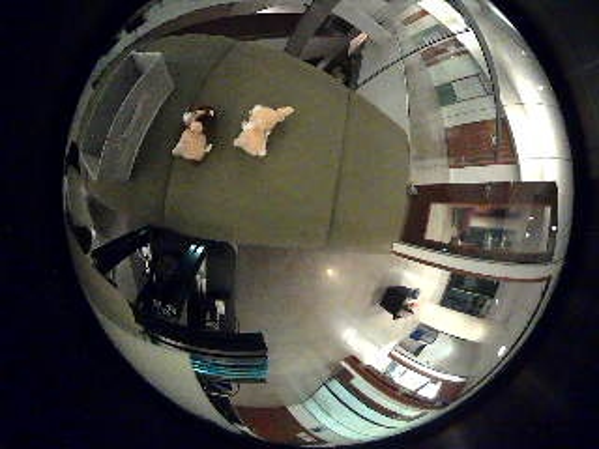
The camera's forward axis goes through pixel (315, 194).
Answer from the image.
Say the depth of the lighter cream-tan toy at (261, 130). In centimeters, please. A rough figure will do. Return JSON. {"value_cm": 32}
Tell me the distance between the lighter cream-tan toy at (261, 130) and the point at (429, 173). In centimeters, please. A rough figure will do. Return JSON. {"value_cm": 219}
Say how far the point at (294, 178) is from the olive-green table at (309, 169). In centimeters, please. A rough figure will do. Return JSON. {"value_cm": 7}
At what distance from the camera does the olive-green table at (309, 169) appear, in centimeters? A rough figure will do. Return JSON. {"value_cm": 49}
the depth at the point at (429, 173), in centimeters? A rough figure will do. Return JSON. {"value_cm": 166}
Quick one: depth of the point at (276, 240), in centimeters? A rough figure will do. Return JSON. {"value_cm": 43}
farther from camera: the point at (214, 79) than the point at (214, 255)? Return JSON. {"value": false}
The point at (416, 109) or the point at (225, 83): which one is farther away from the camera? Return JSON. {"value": "point at (416, 109)"}
